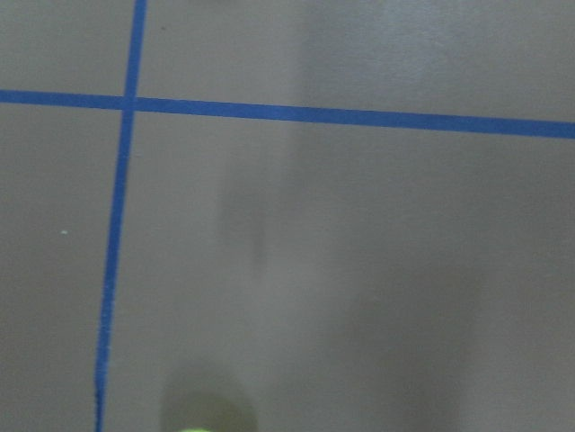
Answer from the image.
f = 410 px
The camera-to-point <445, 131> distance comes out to 26.2 cm.
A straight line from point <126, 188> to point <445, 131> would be 22.2 cm long.
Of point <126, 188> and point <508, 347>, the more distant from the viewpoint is point <126, 188>.
